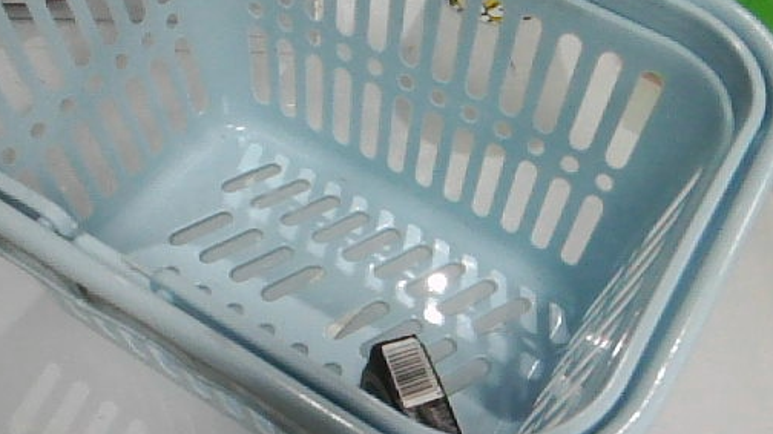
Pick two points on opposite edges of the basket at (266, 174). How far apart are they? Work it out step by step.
Actual size ≈ 22.6 cm
Edge pixels: (0, 246), (733, 246)
Size in the image = 733 - 0 = 733 px
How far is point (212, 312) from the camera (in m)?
0.213
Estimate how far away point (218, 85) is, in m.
0.453
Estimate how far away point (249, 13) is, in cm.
41.8
